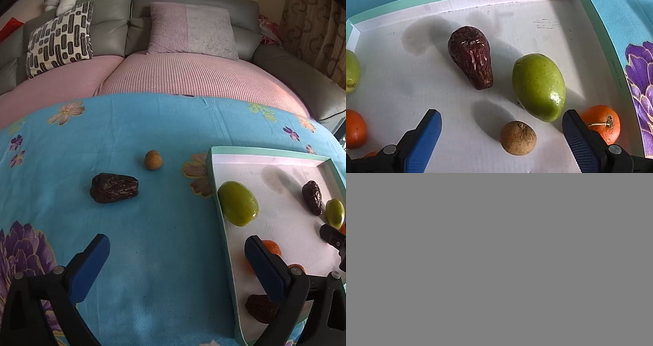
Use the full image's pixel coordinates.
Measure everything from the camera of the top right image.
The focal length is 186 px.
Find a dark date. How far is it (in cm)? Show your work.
Pixel: (472, 60)
Edges: (455, 30), (493, 78)
Size in the image = sqrt((493 - 455)^2 + (78 - 30)^2) = 61 px
Physical size ≈ 5.0 cm
Distance from the camera = focal length * physical size / size in the image = 186 * 5.0 / 61 = 15.2 cm
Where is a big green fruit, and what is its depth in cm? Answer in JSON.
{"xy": [539, 86], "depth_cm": 12.3}
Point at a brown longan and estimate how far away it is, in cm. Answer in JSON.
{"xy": [518, 137], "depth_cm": 11.8}
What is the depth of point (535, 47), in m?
0.174
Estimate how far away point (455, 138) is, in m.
0.139
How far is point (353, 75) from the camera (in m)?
0.144
